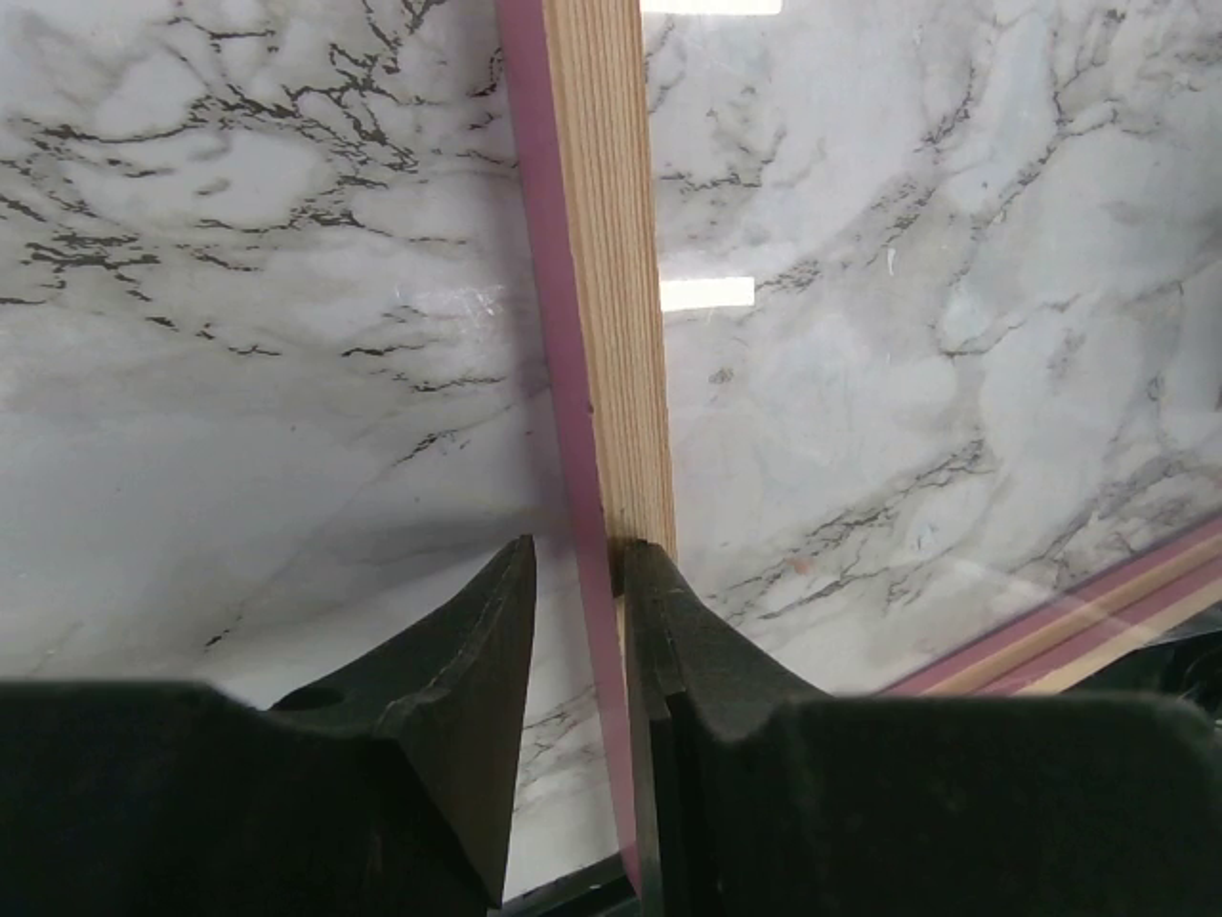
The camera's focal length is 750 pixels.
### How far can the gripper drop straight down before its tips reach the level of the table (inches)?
0.7 inches.

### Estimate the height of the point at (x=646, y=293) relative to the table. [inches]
0.7 inches.

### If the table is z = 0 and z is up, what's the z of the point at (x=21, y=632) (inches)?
0.0 inches.

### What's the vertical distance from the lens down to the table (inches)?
5.1 inches.

